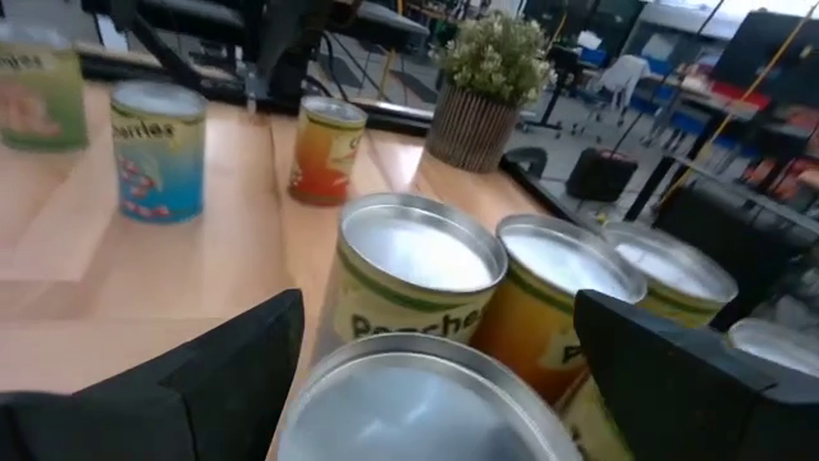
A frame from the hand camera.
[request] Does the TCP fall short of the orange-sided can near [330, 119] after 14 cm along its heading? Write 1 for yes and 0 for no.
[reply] 1
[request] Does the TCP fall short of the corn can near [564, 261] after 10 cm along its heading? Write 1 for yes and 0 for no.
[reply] 0
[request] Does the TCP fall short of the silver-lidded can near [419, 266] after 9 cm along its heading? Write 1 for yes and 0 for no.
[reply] 0
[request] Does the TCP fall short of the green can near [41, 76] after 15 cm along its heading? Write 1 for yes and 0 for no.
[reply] 1
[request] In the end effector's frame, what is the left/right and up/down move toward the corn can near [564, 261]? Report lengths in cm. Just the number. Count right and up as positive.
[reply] 5.9, -2.1
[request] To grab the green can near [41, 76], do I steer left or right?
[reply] left
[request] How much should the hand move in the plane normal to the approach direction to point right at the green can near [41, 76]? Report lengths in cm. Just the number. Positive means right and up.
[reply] -32.6, 5.8
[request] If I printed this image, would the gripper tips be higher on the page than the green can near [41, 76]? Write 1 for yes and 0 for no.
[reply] 0
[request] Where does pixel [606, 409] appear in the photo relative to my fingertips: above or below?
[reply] below
